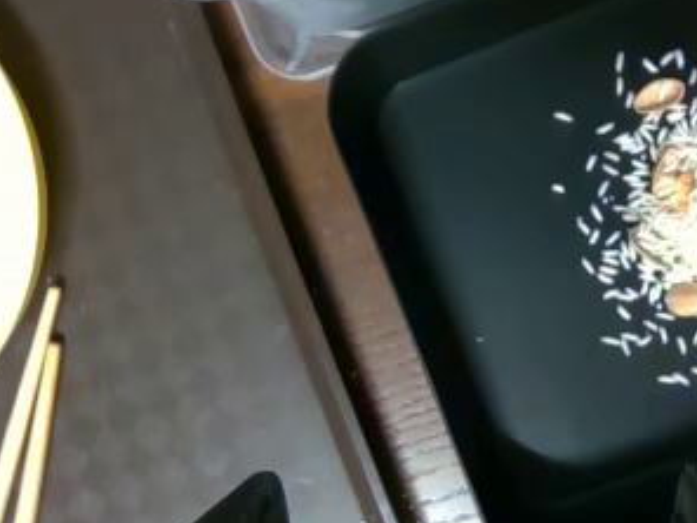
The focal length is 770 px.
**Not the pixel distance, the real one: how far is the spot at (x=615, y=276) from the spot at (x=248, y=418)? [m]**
0.146 m.

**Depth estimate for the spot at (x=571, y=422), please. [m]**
0.274 m.

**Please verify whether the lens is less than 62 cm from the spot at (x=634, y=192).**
Yep.

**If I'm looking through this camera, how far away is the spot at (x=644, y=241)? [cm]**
26.3 cm.

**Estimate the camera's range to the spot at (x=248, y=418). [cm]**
29.6 cm.

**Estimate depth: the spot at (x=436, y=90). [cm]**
27.5 cm.

